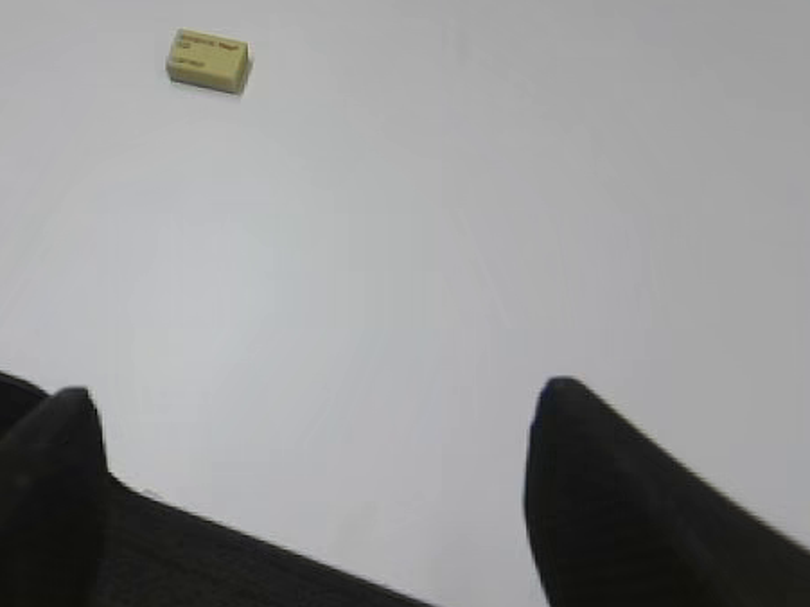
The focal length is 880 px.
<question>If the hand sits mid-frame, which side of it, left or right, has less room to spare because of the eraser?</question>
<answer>Left.</answer>
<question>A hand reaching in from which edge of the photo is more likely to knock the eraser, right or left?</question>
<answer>Left.</answer>
